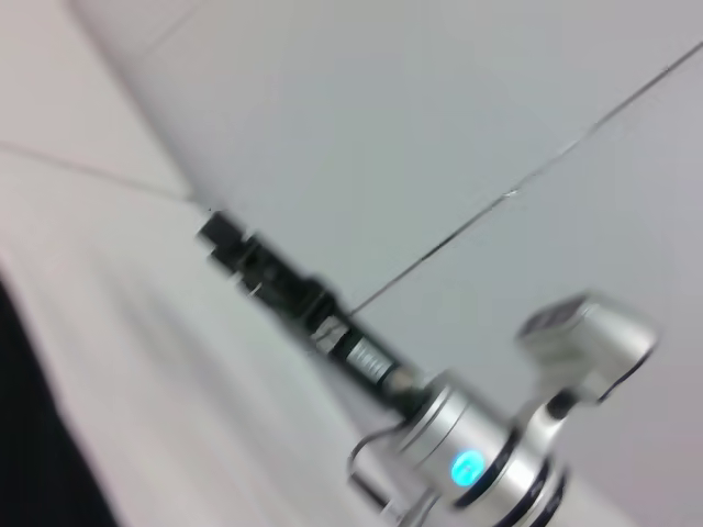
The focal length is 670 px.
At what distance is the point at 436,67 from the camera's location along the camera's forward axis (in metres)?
0.66

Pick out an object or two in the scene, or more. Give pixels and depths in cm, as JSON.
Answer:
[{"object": "shirt", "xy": [32, 439], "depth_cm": 27.7}]

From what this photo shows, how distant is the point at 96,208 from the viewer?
0.48m

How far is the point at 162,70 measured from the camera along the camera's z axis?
0.72m

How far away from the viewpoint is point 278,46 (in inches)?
27.10

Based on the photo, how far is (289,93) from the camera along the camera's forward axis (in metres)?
0.69

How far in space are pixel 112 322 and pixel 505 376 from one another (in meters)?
0.39

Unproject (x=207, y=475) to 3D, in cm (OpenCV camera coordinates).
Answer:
(-7.8, 11.9, 38.5)

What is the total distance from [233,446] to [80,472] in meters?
0.15

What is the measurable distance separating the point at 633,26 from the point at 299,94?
1.050 feet

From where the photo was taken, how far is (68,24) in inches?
27.23

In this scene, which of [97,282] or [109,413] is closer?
[109,413]

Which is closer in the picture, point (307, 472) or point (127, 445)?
point (127, 445)

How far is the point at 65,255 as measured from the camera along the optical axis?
1.341 ft

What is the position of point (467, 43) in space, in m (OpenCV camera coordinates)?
(0.119, -0.216, 0.648)

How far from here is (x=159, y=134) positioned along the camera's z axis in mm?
718

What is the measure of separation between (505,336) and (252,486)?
0.32 meters

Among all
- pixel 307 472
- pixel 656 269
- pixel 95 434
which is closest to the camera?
pixel 95 434
